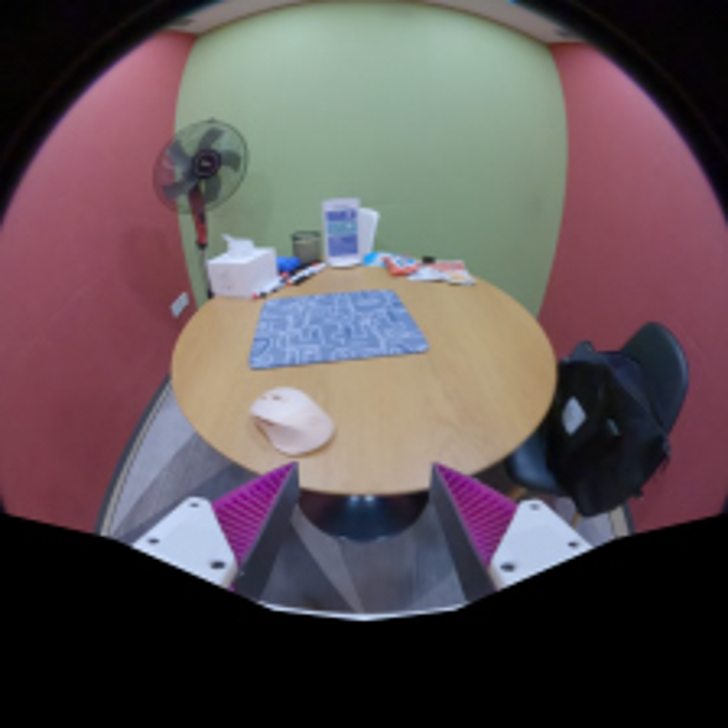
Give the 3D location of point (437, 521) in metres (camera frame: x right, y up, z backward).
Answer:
(0.263, -0.574, -0.892)

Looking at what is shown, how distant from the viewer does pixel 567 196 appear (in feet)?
3.928

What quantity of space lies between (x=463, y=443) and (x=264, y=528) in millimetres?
280

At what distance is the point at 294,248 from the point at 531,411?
717 millimetres

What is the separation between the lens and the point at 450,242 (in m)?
1.503

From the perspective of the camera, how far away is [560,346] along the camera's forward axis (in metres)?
1.535

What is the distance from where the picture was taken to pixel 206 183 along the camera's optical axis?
0.881 m

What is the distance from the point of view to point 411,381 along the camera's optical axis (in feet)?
1.343

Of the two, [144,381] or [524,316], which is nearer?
[524,316]

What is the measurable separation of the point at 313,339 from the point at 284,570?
781mm

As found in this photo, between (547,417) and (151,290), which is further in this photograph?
(151,290)

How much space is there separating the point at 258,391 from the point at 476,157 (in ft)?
5.265

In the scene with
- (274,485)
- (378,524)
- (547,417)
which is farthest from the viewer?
(378,524)

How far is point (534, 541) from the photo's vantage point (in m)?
0.066

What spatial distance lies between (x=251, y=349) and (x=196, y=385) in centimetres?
11.6

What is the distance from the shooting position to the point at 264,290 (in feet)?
2.086

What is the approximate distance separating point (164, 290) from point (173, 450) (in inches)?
35.96

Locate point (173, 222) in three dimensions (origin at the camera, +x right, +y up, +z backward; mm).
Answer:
(-1163, 857, -1274)

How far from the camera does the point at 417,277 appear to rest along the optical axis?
72.7 centimetres

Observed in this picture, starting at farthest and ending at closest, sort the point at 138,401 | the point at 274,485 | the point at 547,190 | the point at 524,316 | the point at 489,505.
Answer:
the point at 547,190, the point at 138,401, the point at 524,316, the point at 274,485, the point at 489,505

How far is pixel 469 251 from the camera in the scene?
5.033 feet

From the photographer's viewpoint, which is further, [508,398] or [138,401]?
[138,401]

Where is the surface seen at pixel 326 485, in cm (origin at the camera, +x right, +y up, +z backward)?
(-4.0, -12.9, -27.9)
